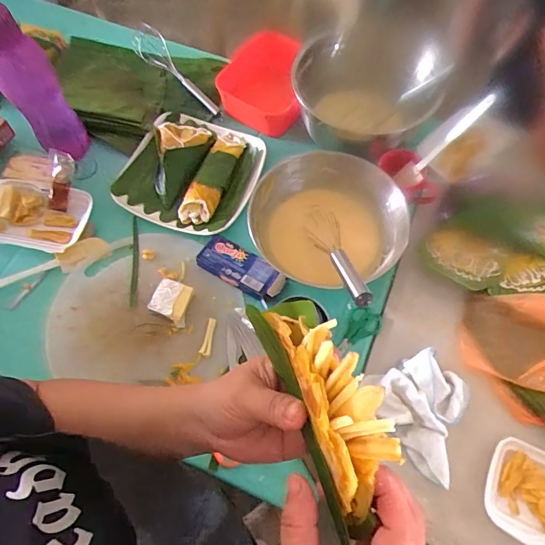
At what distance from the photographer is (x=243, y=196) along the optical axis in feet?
2.49

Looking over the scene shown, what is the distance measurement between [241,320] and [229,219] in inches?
7.10

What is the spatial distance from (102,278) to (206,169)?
27.3 centimetres

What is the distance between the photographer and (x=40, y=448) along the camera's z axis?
0.27 m

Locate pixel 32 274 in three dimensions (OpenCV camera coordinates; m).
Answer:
(-0.419, 0.004, 0.745)

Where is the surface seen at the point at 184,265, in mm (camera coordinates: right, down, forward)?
(-152, -13, 733)

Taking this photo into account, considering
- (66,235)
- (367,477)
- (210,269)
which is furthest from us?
(66,235)

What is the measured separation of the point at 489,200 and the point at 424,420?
1.280 ft

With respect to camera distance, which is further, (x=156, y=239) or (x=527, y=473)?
(x=156, y=239)

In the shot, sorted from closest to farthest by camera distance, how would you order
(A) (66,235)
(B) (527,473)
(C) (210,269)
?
1. (B) (527,473)
2. (C) (210,269)
3. (A) (66,235)

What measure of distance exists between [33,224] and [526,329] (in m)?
0.85

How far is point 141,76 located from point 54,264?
1.827 feet

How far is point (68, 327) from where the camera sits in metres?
0.70

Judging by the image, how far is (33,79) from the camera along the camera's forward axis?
0.73m

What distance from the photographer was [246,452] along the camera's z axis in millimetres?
324

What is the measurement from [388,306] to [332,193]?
0.21 m

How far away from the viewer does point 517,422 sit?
1.951 feet

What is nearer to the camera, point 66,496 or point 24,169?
point 66,496

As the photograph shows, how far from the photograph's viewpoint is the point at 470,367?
2.068ft

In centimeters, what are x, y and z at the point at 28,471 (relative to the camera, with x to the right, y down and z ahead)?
(-14.4, 11.7, 25.1)

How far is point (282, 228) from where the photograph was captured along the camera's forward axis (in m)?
0.72

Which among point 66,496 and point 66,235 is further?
point 66,235

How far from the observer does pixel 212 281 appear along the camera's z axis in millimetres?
715
